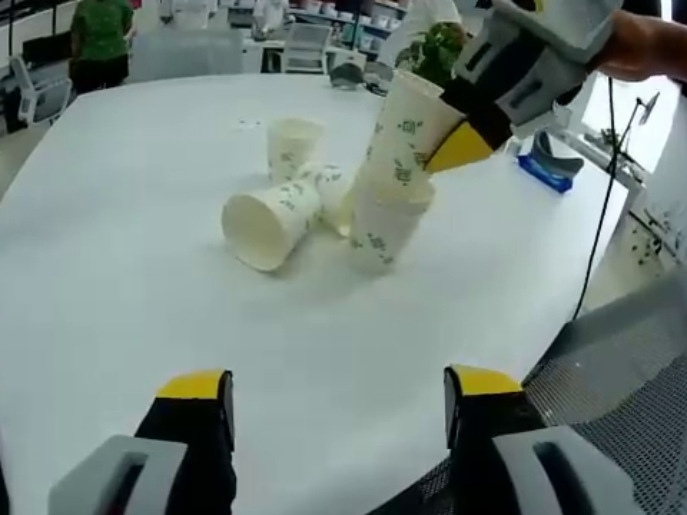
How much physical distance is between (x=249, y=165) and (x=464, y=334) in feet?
1.192

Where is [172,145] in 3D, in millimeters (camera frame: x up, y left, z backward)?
(185, 291, -427)

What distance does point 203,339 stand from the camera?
213 millimetres

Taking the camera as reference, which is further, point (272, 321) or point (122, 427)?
point (272, 321)

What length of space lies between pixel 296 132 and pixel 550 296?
0.386 metres

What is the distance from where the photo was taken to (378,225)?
0.259m

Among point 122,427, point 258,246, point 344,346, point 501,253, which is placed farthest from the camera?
point 501,253

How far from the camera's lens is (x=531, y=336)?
0.895ft

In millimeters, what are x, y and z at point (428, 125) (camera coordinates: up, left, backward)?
(89, -58, -185)

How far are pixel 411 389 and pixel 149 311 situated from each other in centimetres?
22.3

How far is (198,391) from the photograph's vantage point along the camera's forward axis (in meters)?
0.089

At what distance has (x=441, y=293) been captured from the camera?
299 mm

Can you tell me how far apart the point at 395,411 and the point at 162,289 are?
21.9 centimetres

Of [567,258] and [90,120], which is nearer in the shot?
[567,258]

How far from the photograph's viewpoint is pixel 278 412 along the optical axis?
0.186 metres

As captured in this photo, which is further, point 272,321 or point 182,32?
point 182,32

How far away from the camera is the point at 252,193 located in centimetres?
24.6

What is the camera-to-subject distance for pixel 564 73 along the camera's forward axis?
0.119 metres

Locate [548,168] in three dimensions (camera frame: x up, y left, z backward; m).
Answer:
(0.218, -0.536, -0.626)

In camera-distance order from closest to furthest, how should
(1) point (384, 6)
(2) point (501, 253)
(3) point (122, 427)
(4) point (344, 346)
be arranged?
(3) point (122, 427) < (4) point (344, 346) < (2) point (501, 253) < (1) point (384, 6)

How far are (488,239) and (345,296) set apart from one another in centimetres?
24.2

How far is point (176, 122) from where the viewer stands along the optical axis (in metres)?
0.501

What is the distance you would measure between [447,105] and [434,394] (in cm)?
21.3
